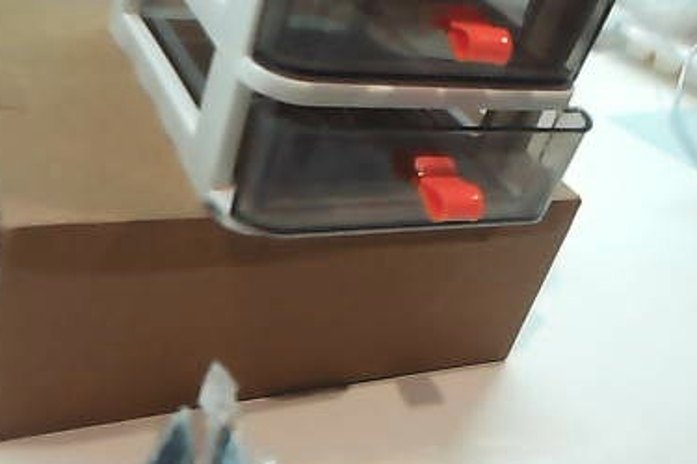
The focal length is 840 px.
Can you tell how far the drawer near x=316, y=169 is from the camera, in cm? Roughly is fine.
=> ~28 cm.
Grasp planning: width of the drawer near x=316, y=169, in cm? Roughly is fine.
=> ~4 cm.
